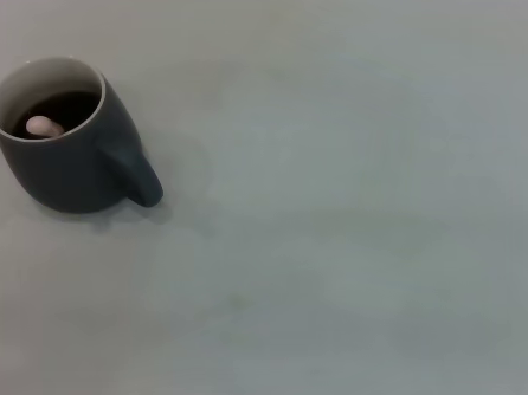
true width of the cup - 93 millimetres
